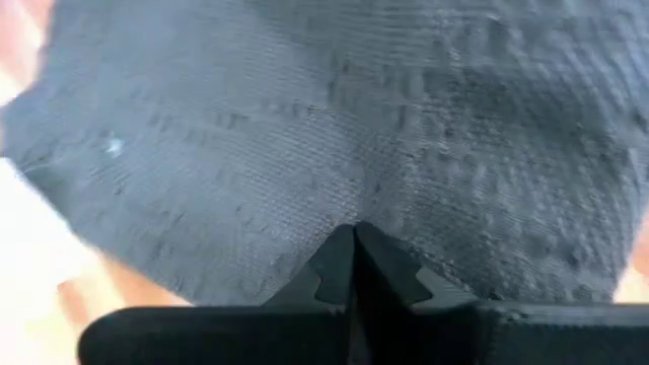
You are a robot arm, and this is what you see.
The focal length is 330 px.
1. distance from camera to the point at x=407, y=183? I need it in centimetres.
10.2
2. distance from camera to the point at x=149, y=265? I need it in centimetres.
14.6
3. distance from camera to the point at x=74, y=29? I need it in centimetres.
17.3
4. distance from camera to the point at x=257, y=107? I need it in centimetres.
12.7
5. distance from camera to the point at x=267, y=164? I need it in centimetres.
12.4
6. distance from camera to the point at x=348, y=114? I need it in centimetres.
11.3
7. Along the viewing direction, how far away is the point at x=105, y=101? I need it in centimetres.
16.0
